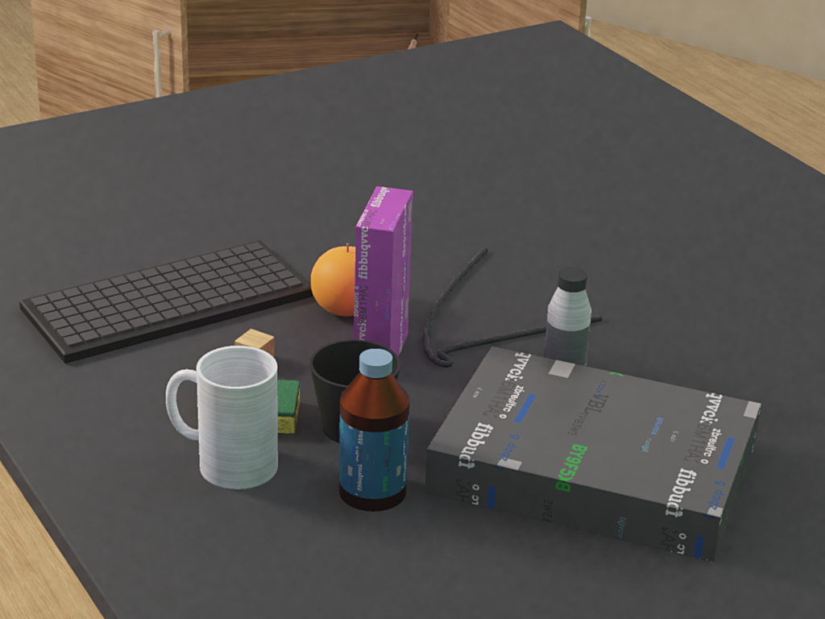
Input: Which lies at the greater depth: the bottle located at [374, 436] or the keyboard located at [163, 301]?
Output: the keyboard
Input: Of the two, the spot at [429, 56] and the spot at [288, 408], which is closest to the camera?
Output: the spot at [288, 408]
Input: Next: depth of the spot at [675, 318] minus depth of the spot at [582, 414]. Give it in metres. No need to be exact.
Output: around 0.3 meters
Input: Where along the depth axis is the box located at [383, 268], counting from the camera? Give it in metres. No need to be exact.
Output: around 1.8 meters
Input: What's the camera depth reading for the spot at [287, 427]? Give it in metres. No need to be exact.
Output: around 1.8 meters
